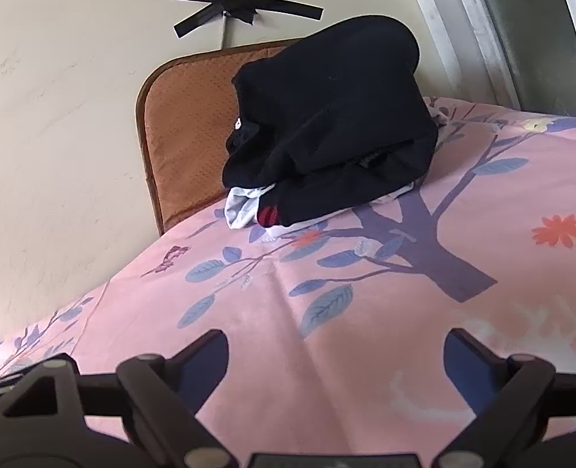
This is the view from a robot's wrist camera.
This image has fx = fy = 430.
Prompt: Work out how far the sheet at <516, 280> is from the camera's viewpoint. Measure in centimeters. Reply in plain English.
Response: In camera coordinates, the sheet at <516, 280> has a depth of 19.1 centimeters.

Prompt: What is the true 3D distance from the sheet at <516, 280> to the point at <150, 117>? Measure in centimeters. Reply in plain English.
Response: Taking depth into account, the sheet at <516, 280> and the point at <150, 117> are 48.0 centimeters apart.

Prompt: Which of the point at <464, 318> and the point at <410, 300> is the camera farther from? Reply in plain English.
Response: Measured from the camera, the farther of the point at <464, 318> and the point at <410, 300> is the point at <410, 300>.

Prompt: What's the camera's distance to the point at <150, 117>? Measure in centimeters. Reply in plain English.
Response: The point at <150, 117> sits 52.7 centimeters from the camera.

